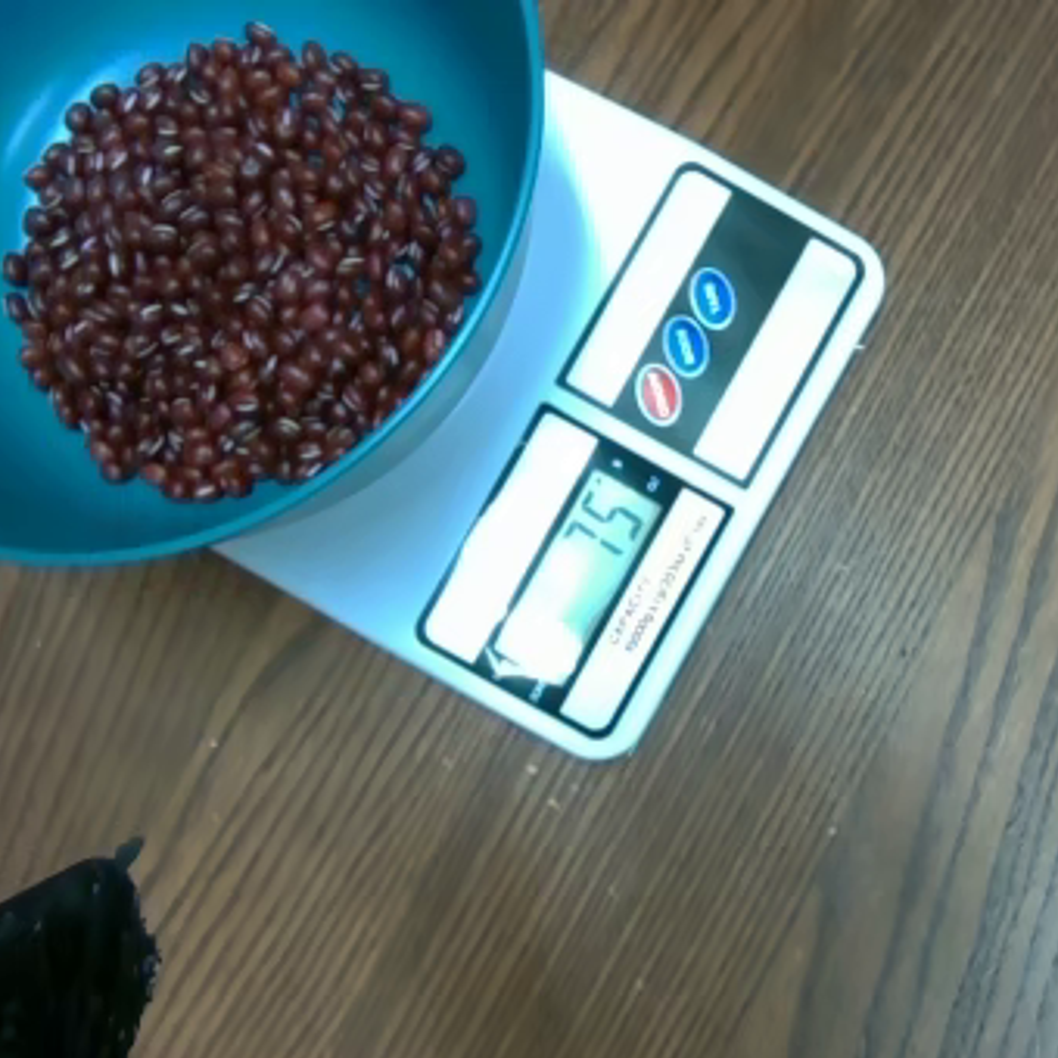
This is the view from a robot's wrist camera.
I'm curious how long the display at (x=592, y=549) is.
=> 0.05 m.
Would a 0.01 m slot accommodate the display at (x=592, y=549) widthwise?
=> No.
